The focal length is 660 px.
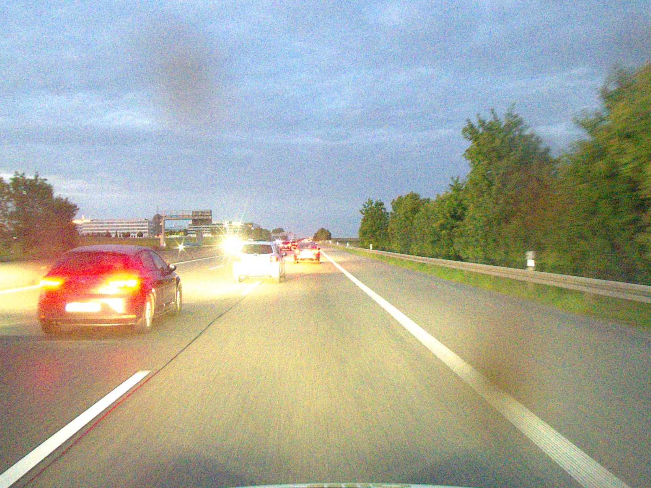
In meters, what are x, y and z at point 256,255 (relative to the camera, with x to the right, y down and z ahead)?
(-2.40, 0.38, 22.91)

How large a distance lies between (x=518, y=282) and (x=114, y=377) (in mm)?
16754

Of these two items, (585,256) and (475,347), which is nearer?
(475,347)

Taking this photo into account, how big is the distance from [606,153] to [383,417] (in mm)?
18182

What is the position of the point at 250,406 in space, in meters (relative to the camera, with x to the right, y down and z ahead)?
(-0.71, 1.47, 6.28)

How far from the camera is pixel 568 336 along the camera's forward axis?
1094 centimetres

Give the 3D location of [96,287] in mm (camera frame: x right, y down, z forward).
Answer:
(-3099, 564, 8880)

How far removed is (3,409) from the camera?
6.03 metres

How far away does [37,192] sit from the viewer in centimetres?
7579

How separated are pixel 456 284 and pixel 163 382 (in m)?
19.0

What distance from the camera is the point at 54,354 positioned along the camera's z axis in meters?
9.00

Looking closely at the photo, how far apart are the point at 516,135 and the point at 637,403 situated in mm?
27341

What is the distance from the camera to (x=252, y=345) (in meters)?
9.92

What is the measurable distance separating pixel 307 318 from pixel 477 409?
7.49m

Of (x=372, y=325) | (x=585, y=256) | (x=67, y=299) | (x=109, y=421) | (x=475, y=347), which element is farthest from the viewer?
(x=585, y=256)

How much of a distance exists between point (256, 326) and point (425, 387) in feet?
18.1

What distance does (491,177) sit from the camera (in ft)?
108

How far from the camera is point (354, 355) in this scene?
29.7ft

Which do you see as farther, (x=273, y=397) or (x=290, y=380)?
(x=290, y=380)

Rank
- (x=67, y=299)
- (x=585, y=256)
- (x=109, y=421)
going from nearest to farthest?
1. (x=109, y=421)
2. (x=67, y=299)
3. (x=585, y=256)

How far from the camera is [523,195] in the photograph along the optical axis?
31029mm

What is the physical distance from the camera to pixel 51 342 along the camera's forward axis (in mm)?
10089

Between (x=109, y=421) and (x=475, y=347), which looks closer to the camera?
(x=109, y=421)
